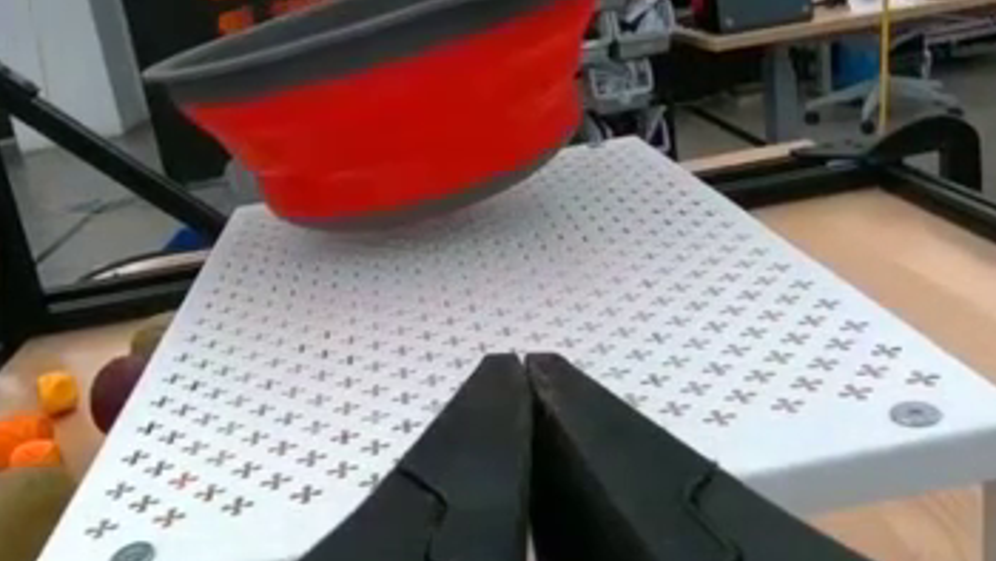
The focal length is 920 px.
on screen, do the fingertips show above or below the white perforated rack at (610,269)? below
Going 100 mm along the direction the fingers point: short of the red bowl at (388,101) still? yes
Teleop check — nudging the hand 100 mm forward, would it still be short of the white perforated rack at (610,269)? yes
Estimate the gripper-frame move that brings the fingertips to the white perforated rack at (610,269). right: 50 mm; down: 64 mm; forward: 195 mm
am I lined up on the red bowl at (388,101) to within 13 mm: no
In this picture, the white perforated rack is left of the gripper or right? right
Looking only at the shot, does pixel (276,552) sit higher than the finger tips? no
